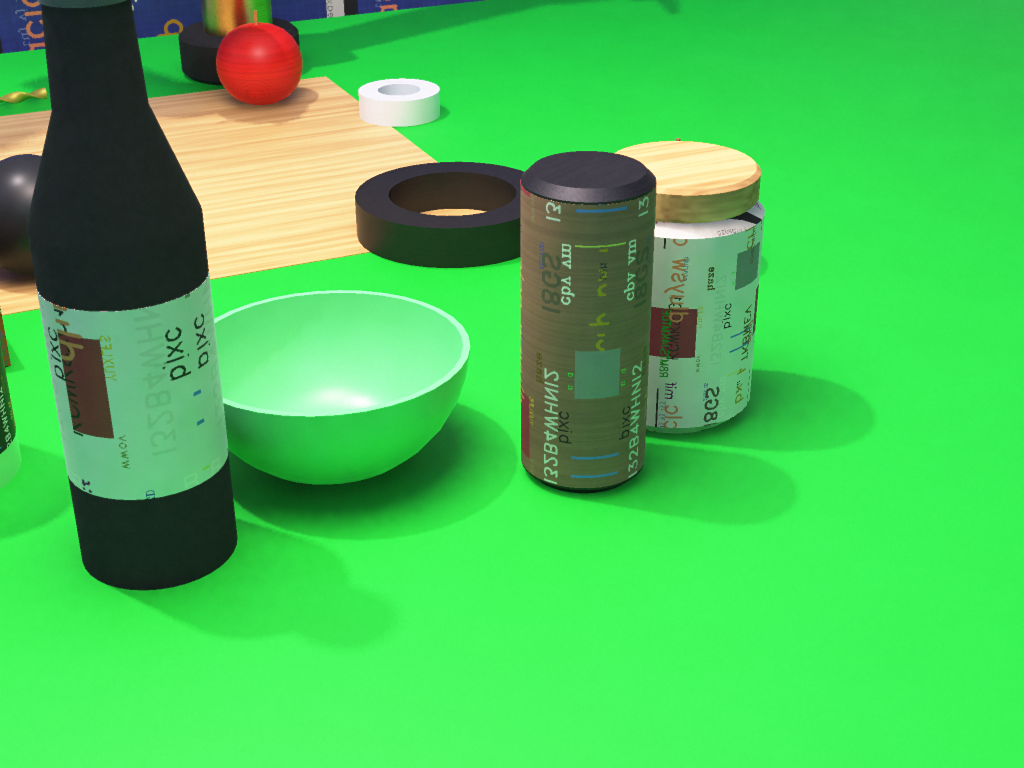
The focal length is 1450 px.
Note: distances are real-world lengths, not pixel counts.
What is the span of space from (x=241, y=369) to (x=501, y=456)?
124 millimetres

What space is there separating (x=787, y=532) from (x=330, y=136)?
569 mm

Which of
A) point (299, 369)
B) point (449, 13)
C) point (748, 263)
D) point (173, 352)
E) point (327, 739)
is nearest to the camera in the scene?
point (327, 739)

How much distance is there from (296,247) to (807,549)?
398 millimetres

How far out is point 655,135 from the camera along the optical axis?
1040 mm

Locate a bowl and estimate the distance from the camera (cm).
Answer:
(334, 374), 66.9 cm

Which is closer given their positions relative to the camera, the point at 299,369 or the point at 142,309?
the point at 142,309

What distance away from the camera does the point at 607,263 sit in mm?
555

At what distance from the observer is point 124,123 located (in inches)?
18.93

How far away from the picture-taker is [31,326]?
0.755 m

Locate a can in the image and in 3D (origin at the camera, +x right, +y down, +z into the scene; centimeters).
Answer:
(585, 318), at (2.9, -2.6, 56.5)

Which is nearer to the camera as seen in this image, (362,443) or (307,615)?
(307,615)

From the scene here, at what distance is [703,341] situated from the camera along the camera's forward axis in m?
0.625

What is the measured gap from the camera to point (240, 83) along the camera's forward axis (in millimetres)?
1078

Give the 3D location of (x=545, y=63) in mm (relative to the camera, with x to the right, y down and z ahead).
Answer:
(28, -268, 1216)

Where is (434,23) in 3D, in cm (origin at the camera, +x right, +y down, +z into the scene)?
(-7.2, -33.3, 134.3)

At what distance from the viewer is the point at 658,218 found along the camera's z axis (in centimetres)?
60.4

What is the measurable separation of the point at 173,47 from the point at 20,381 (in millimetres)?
641

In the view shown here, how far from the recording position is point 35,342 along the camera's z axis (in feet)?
2.422
